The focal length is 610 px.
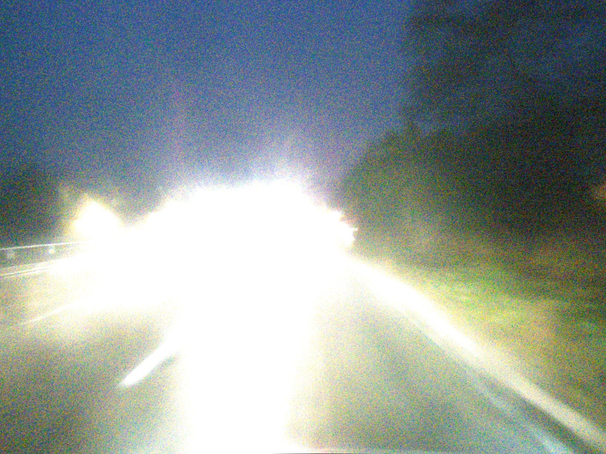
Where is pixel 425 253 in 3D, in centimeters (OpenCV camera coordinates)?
(474, 99, 2361)

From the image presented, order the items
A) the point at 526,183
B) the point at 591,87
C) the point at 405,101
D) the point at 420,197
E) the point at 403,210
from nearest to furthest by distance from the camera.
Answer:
the point at 591,87
the point at 526,183
the point at 405,101
the point at 420,197
the point at 403,210

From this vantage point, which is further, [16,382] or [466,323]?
[466,323]

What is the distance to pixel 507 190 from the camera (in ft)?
69.3

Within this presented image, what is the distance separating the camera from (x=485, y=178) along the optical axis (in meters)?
23.6

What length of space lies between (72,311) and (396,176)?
20733 mm

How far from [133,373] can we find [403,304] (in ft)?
20.7

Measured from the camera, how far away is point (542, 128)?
755 inches

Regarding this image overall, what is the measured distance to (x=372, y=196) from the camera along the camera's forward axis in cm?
3643

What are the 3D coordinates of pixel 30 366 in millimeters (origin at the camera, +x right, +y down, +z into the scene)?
(-2943, 1439, 6698)

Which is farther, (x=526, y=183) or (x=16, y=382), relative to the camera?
(x=526, y=183)

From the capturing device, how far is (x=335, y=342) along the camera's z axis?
25.1 feet

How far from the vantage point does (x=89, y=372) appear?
6457mm

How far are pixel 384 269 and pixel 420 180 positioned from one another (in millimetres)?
12310

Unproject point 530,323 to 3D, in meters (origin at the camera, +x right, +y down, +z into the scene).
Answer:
(2.76, 1.12, 7.37)

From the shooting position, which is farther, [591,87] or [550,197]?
[550,197]

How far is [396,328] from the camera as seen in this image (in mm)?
8703

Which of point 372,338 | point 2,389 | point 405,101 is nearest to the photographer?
point 2,389

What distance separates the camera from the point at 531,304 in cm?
920

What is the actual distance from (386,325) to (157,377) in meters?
3.65

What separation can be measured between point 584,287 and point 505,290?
5.61ft

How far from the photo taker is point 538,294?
10.7 meters

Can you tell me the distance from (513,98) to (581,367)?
15114 mm
